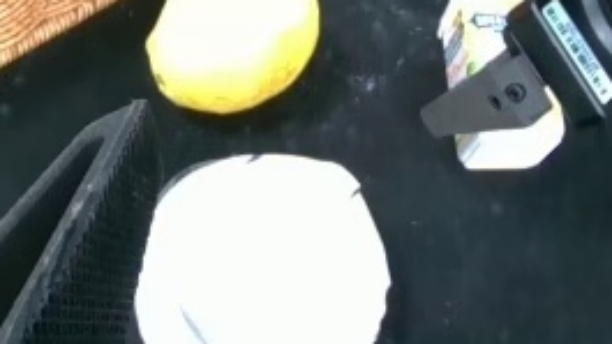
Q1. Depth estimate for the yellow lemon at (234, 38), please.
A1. 320 millimetres

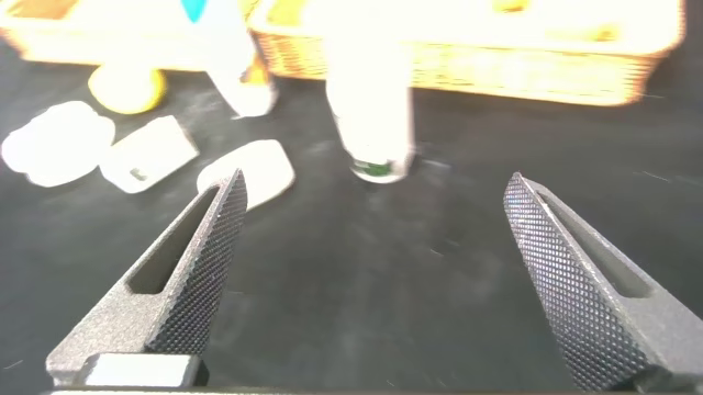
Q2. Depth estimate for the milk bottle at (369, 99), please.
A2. 259 millimetres

